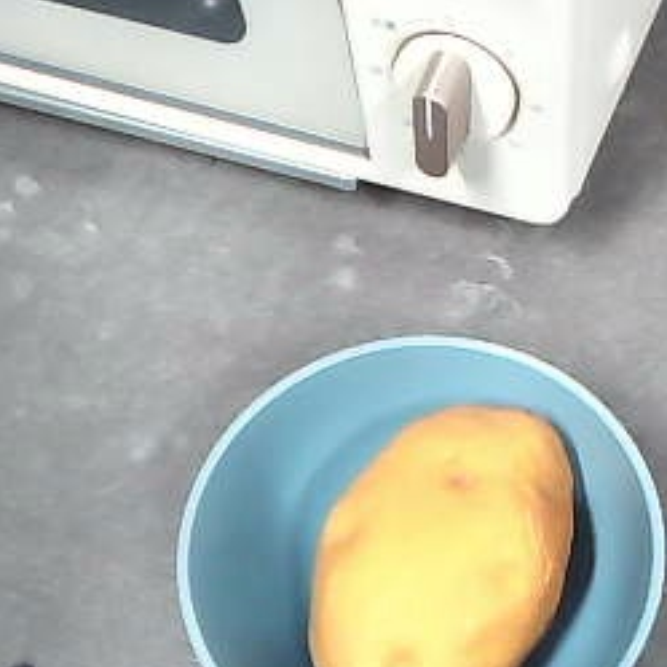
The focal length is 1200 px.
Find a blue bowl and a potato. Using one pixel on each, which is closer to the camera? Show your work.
Blue bowl: at (287, 456), depth ~ 33.9 cm
Potato: at (443, 550), depth ~ 29.8 cm
Comparison: 29.8 < 33.9
Closer to the camera: potato
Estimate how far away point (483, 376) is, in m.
0.33
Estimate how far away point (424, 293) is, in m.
0.40
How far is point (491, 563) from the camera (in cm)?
29.7
